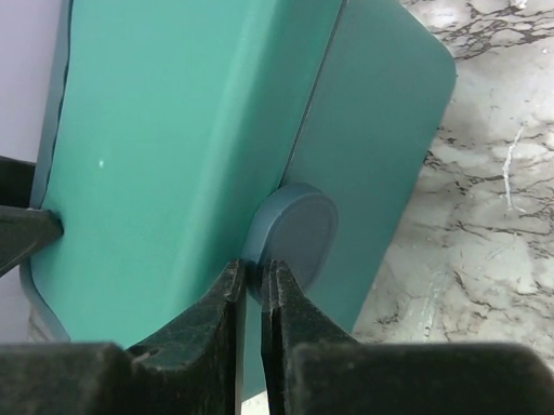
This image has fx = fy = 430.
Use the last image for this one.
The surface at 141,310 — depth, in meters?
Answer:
Somewhere near 0.163 m.
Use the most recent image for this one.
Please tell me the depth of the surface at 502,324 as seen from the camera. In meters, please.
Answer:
I'd estimate 0.219 m.
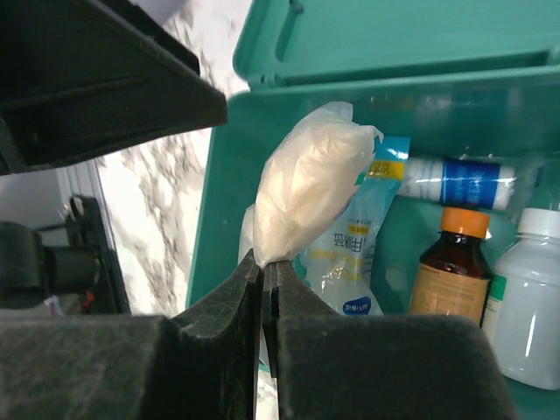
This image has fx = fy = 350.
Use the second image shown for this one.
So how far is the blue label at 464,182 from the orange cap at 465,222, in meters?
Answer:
I'd say 0.027 m.
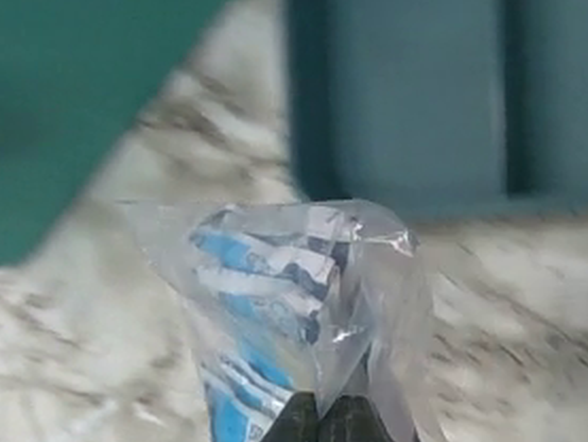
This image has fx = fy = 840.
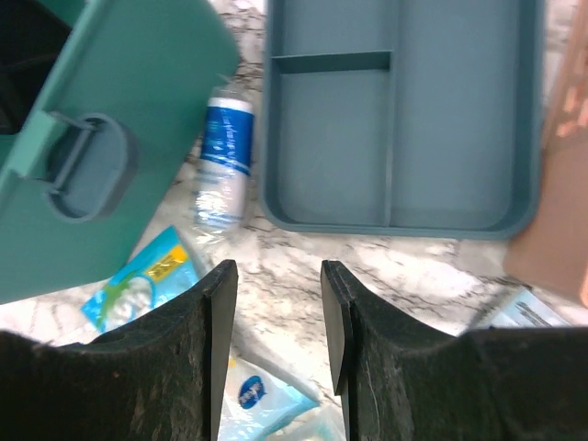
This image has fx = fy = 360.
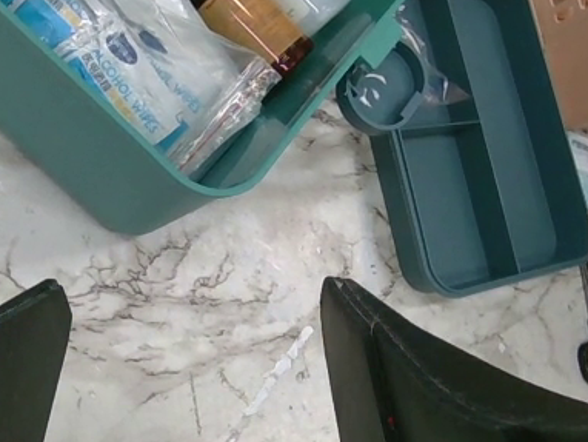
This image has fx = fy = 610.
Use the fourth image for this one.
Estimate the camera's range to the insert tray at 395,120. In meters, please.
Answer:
I'd estimate 0.228 m.
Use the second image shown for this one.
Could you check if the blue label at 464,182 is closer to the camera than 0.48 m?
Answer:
yes
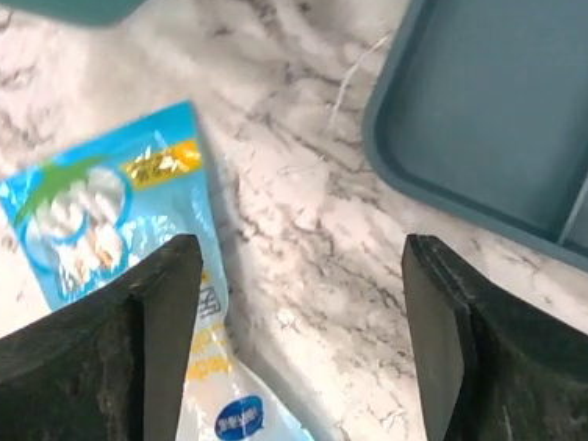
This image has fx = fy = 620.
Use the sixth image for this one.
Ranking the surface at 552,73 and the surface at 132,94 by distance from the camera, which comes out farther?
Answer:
The surface at 132,94, by depth.
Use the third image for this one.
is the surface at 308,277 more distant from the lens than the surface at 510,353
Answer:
no
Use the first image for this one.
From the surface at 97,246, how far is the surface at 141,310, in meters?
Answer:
I'd say 0.040 m.
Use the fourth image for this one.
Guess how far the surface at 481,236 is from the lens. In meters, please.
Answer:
About 0.194 m.
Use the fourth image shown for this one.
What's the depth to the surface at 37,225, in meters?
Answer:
It's about 0.176 m away.
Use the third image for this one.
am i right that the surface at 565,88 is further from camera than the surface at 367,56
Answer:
no
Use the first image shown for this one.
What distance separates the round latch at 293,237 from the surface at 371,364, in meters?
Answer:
Looks like 0.118 m.
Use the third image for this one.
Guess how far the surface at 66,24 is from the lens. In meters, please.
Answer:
0.297 m.
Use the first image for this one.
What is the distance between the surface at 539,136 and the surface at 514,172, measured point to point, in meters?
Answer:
Looks like 0.020 m.
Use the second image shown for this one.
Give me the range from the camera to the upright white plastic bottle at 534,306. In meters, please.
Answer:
About 0.190 m from the camera.
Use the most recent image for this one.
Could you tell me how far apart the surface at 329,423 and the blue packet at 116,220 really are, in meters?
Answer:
They're about 0.120 m apart.
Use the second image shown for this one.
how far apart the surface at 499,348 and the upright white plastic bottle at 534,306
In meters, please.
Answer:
About 0.031 m apart.
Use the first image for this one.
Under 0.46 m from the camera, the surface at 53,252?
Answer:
yes
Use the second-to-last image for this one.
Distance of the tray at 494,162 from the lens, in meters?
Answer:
That's 0.451 m.
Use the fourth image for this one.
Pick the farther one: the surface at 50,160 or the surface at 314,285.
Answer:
The surface at 314,285.
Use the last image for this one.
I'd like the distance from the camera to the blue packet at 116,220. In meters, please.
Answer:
0.253 m, roughly.
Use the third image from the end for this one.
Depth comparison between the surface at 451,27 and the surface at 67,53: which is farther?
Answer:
That would be the surface at 451,27.
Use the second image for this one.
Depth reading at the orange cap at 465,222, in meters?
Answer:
Its depth is about 0.217 m.
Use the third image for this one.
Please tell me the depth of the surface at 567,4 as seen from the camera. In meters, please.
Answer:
Somewhere near 0.267 m.
